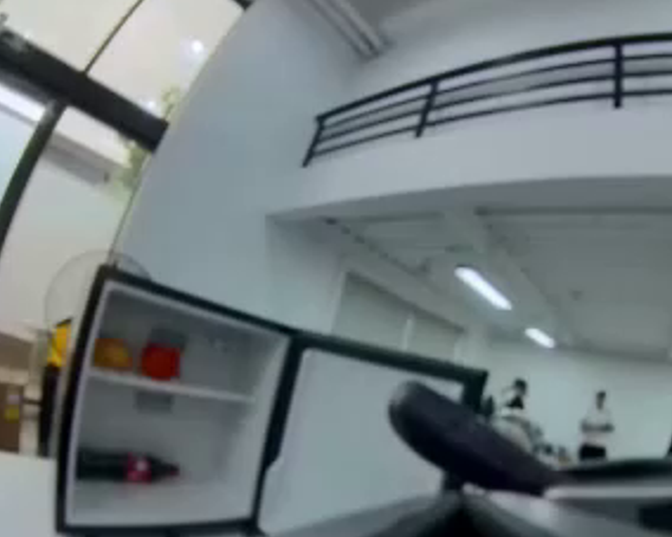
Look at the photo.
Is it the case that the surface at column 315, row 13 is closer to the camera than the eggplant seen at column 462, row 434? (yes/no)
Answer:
no
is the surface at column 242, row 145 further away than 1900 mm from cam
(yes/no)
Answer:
yes
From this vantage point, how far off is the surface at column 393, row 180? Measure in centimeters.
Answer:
259.9 cm
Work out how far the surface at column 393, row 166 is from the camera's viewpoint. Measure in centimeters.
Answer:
268.5 cm
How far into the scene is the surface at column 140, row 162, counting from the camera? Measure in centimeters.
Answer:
338.5 cm
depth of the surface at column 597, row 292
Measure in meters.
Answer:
3.164 m
